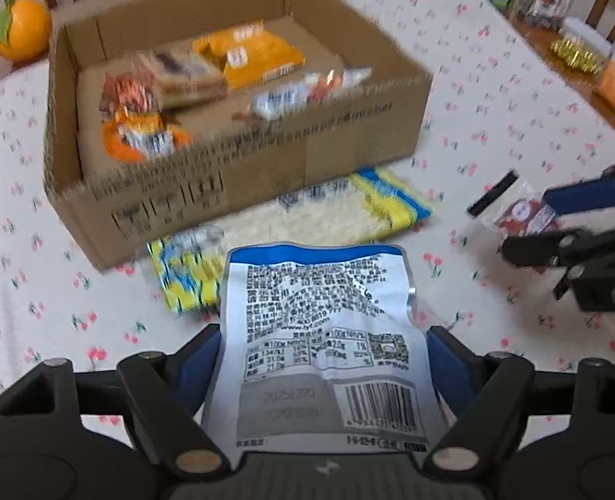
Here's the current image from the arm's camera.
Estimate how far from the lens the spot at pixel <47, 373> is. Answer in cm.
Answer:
Approximately 8.1 centimetres.
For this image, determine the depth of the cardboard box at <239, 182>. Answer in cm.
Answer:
Approximately 26.6 centimetres.
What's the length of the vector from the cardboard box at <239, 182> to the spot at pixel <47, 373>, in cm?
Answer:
Approximately 19.8 centimetres.
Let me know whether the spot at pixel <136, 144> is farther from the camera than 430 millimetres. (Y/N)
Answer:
N.
